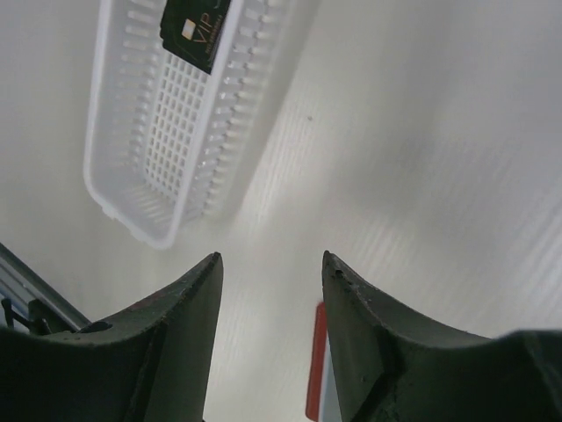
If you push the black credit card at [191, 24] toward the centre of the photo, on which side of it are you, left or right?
left
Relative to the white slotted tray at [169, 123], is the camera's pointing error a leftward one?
no
